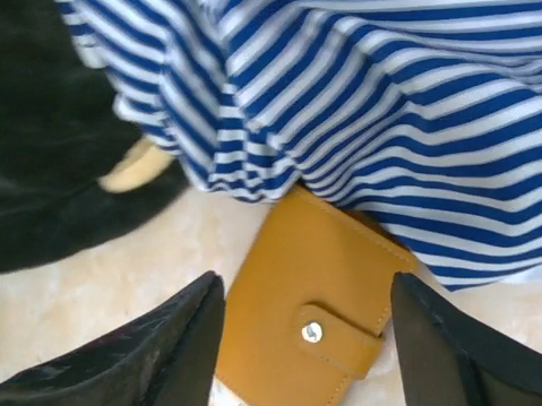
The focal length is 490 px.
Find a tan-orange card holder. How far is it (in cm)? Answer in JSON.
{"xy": [307, 299], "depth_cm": 22.3}
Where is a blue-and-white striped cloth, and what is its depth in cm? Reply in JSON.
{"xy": [411, 72], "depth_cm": 15.2}
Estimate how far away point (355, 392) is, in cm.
23.3
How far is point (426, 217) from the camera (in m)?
0.20
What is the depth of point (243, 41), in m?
0.15
